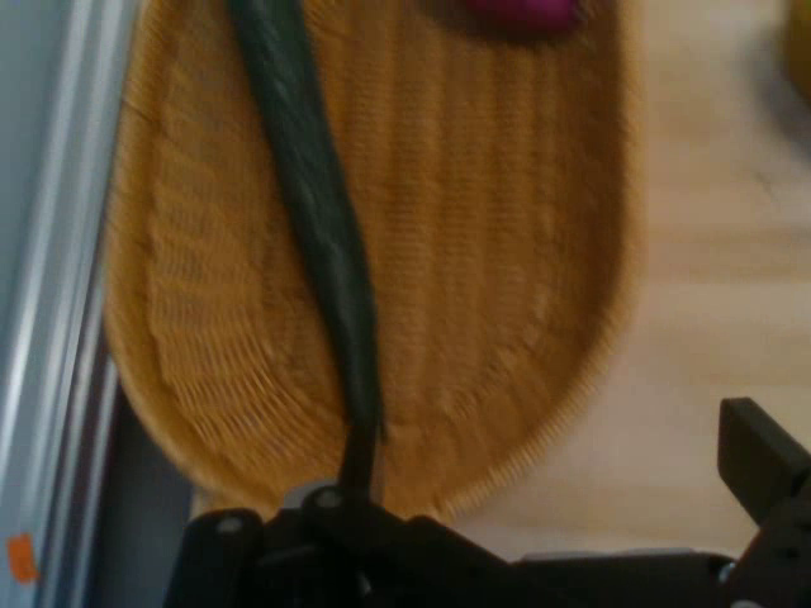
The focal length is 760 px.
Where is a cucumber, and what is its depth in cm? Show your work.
Pixel: (271, 28)
Endpoints: (290, 218), (350, 201)
Size in pixels = √((350 - 290)² + (218 - 201)²) = 62 px
Real size ≈ 3.2 cm
Depth = focal length × real size / size in pixels = 760 × 3.2 / 62 = 39.2 cm
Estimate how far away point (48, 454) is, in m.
0.42
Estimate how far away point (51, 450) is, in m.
0.42
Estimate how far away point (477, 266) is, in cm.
39.0
